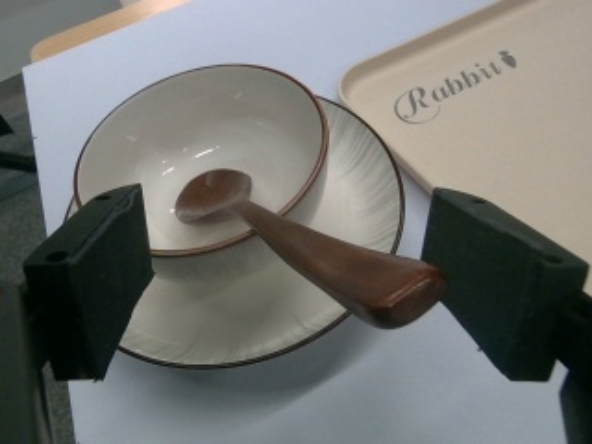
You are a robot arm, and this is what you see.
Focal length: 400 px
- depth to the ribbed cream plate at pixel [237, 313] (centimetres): 19
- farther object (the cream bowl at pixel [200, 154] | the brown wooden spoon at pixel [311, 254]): cream bowl
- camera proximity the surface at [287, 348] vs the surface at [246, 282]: surface at [287, 348]
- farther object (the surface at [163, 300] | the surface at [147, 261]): surface at [163, 300]
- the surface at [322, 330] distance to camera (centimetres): 17
